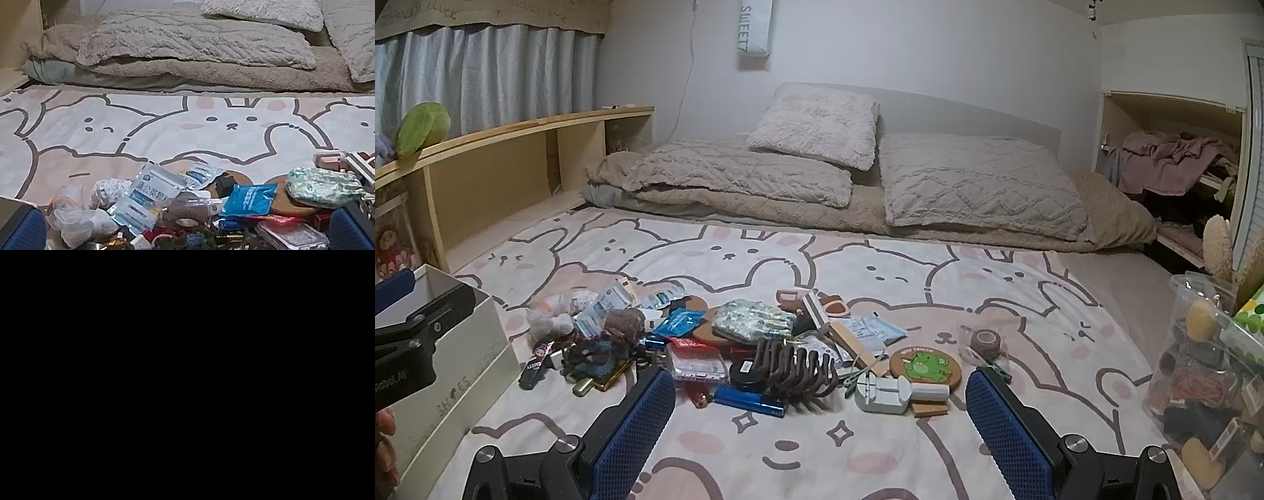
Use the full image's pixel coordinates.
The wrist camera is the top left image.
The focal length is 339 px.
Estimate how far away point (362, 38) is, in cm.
89.6
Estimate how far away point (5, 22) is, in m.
1.002
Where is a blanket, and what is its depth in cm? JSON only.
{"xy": [270, 41], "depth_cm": 92.1}
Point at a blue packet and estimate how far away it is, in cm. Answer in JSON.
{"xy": [248, 199], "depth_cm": 41.8}
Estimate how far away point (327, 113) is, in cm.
72.4
